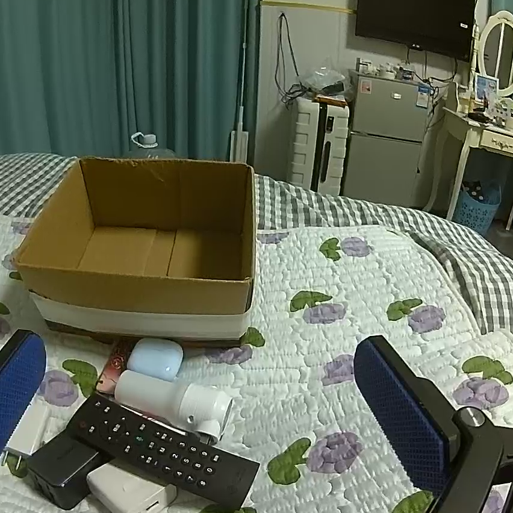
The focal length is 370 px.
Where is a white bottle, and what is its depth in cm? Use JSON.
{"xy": [172, 398], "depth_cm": 27.7}
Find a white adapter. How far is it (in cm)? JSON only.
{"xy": [130, 491], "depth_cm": 21.3}
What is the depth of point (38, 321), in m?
0.380
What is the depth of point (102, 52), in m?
2.043
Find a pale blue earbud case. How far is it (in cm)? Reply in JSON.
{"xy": [155, 359], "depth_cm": 32.8}
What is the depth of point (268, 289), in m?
0.431
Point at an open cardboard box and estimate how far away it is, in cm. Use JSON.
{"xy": [142, 286], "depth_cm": 30.0}
